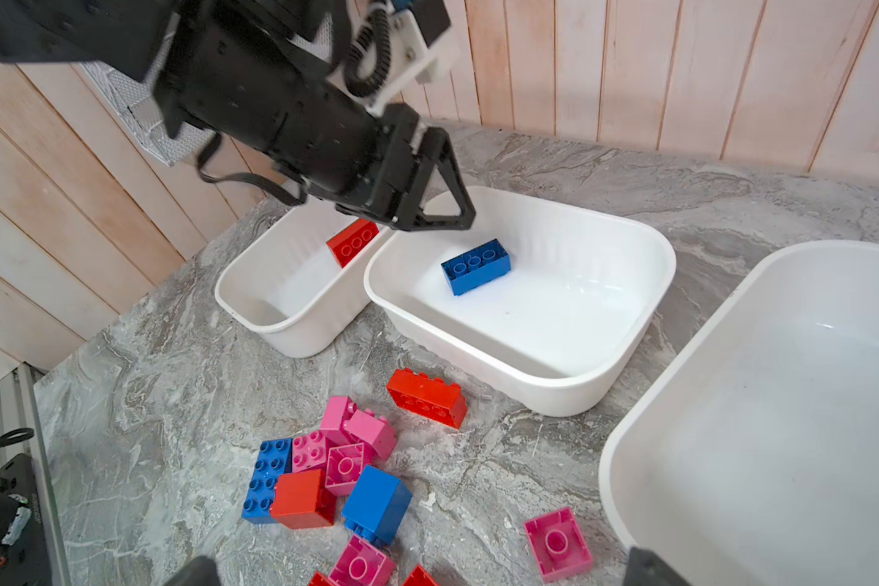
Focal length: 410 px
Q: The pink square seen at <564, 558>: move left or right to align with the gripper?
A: left
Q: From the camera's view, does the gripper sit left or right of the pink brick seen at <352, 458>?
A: right
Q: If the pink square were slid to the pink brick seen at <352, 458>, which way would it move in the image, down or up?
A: up
